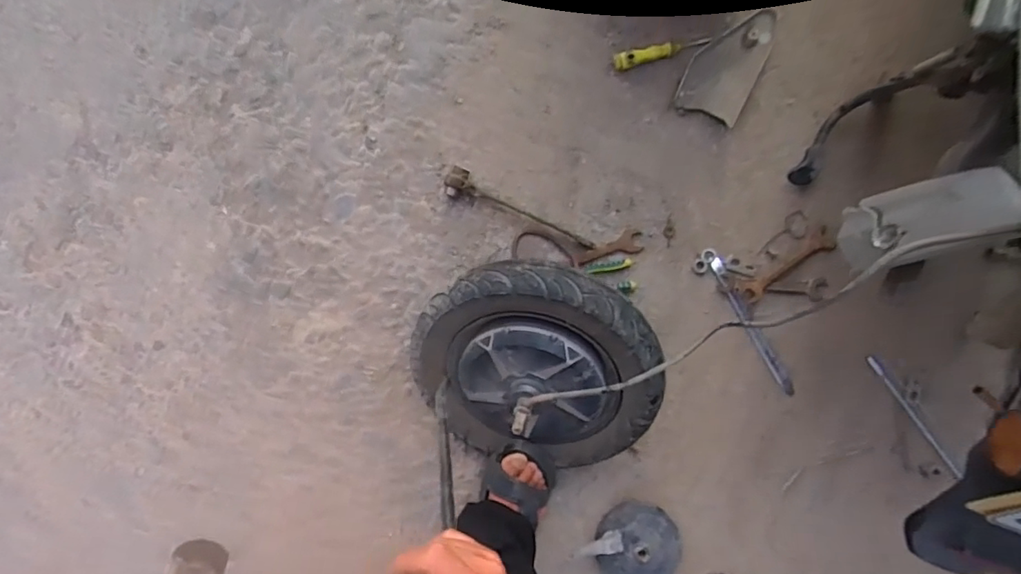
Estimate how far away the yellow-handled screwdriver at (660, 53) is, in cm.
94.9
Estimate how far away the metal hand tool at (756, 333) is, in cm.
97.6
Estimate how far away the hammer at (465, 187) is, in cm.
97.2
